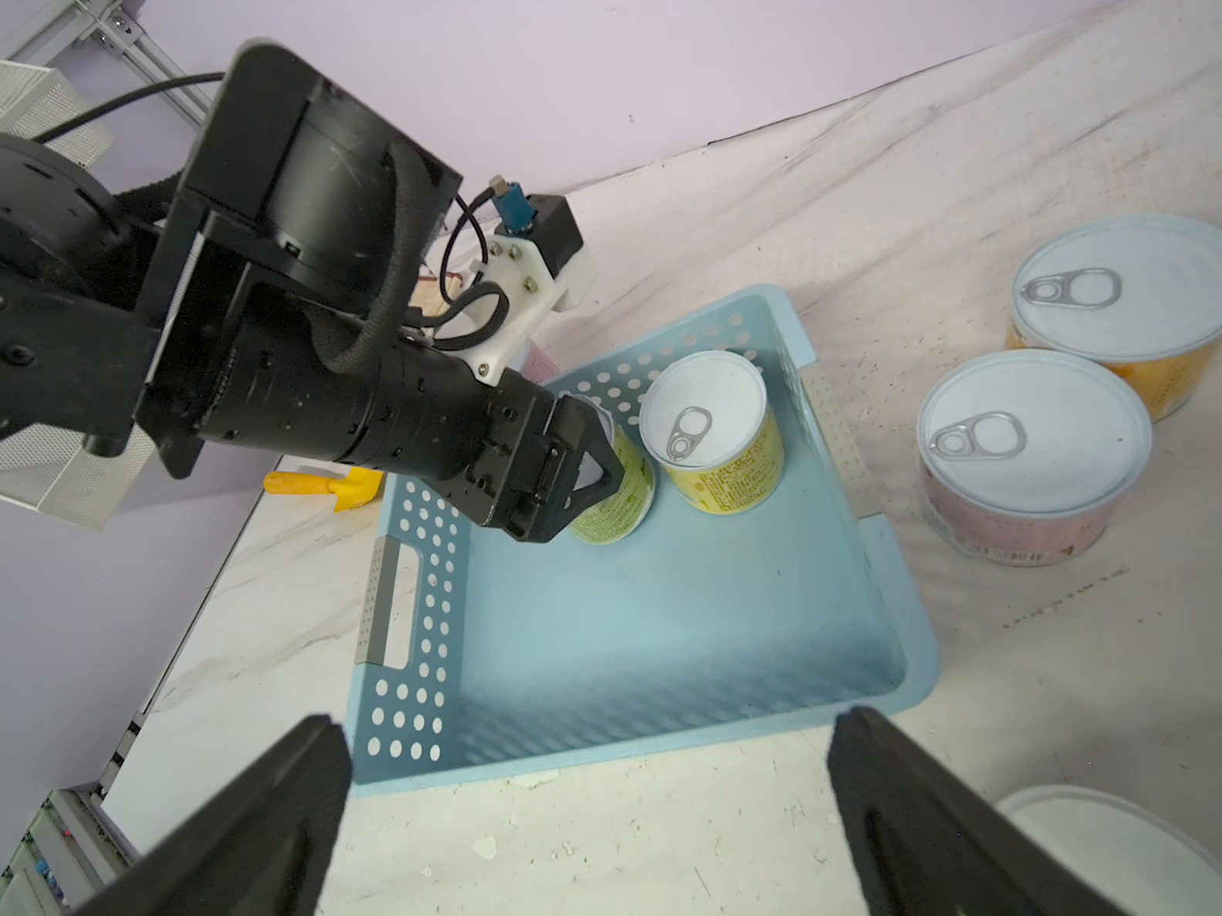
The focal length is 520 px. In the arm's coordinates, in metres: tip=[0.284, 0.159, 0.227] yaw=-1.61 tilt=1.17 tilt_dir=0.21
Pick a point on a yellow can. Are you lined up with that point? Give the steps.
Yellow can: pixel (708, 423)
Where the gripper would land if lowered vertically: (809, 814)
Gap right in the picture ≈ -0.002 m
Gap up in the picture ≈ 0.169 m
Picture right, in the arm's axes = (cos(yaw), sin(yaw)) = (cos(-1.61), sin(-1.61)) = (-0.039, -0.999)
Picture up, in the arm's axes = (-sin(yaw), cos(yaw)) = (0.999, -0.039)
Move = gap right × picture right + gap up × picture up = -0.002 × (-0.039, -0.999) + 0.169 × (0.999, -0.039) = (0.169, -0.005) m
Goal = tip + move = (0.284, 0.159) + (0.169, -0.005) = (0.453, 0.154) m
Distance to move = √(0.169² + (-0.005)²) = 0.169 m
Lined up (within 0.02 m)? 0.169 ≥ 0.02, so no
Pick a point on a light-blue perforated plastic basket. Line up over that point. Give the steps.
Light-blue perforated plastic basket: pixel (702, 632)
Where the gripper would land if lowered vertically: (809, 814)
Gap right in the picture ≈ -0.039 m
Gap up in the picture ≈ 0.084 m
Picture right, in the arm's axes = (cos(yaw), sin(yaw)) = (cos(-1.61), sin(-1.61)) = (-0.039, -0.999)
Picture up, in the arm's axes = (-sin(yaw), cos(yaw)) = (0.999, -0.039)
Move = gap right × picture right + gap up × picture up = -0.039 × (-0.039, -0.999) + 0.084 × (0.999, -0.039) = (0.085, 0.036) m
Goal = tip + move = (0.284, 0.159) + (0.085, 0.036) = (0.369, 0.195) m
Distance to move = √(0.085² + 0.036²) = 0.092 m
Lined up before the move (within 0.02 m)? 0.092 ≥ 0.02, so no
